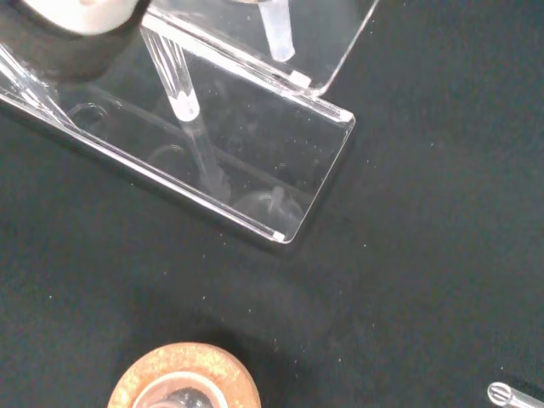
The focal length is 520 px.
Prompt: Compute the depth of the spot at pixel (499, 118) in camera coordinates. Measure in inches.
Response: Around 13.6 in

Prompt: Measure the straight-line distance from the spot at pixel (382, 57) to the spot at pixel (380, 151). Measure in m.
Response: Around 0.070 m

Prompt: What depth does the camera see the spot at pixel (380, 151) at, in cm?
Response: Around 33.8 cm

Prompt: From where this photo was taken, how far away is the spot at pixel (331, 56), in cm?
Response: Around 35.9 cm

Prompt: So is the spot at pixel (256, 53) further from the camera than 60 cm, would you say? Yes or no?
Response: No

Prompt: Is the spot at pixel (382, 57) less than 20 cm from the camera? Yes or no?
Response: No

